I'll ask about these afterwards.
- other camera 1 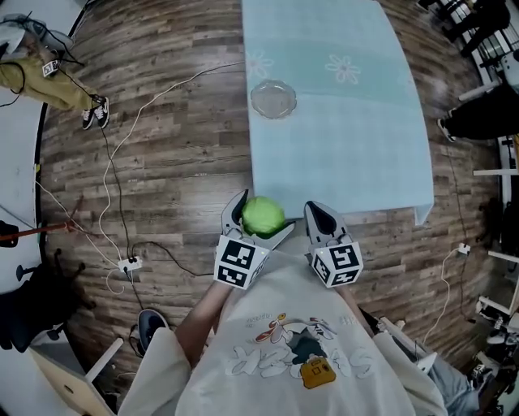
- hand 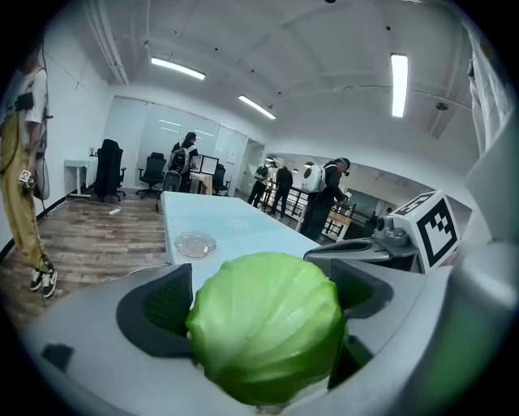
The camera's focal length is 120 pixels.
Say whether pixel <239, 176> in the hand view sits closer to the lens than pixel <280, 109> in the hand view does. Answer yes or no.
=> No.
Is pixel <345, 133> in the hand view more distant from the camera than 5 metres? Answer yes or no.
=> No.
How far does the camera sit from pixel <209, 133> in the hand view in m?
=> 3.27 metres.
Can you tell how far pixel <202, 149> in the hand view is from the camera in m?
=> 3.32 metres.
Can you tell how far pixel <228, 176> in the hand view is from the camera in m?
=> 4.27 metres.
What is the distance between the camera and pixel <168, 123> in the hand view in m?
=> 2.42 metres.
